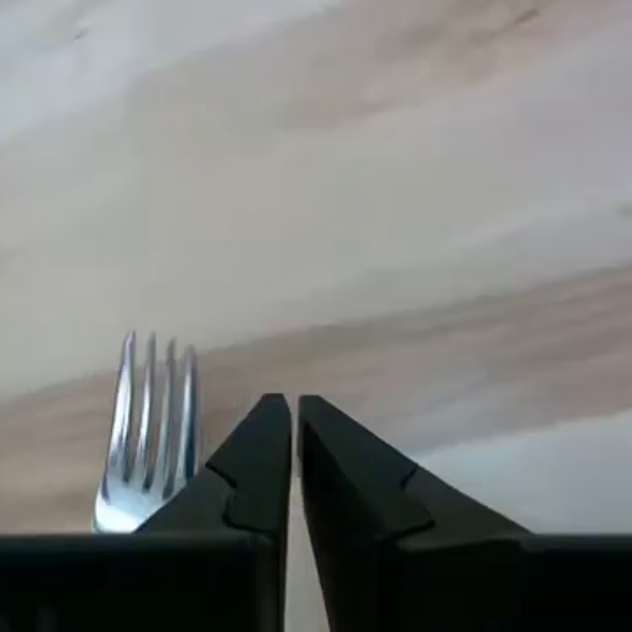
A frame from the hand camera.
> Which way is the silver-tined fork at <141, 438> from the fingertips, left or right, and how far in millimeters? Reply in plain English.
The side offset from the fingertips to the silver-tined fork at <141, 438> works out to 34 millimeters left.
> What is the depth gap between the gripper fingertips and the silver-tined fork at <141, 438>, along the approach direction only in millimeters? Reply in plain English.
Looking down the gripper's axis, the fingertips are behind the silver-tined fork at <141, 438> by 22 millimeters.
